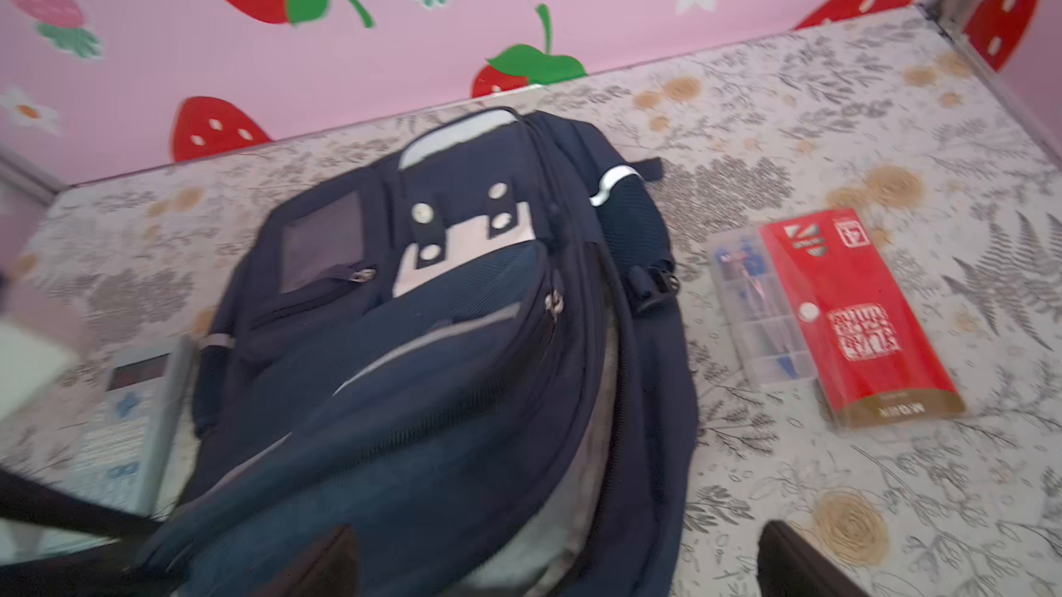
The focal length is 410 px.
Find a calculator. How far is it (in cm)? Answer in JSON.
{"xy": [123, 449], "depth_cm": 34.6}
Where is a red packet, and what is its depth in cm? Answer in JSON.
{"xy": [885, 378], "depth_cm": 27.5}
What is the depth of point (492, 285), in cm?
25.2
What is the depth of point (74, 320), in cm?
45.1
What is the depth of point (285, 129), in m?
0.558
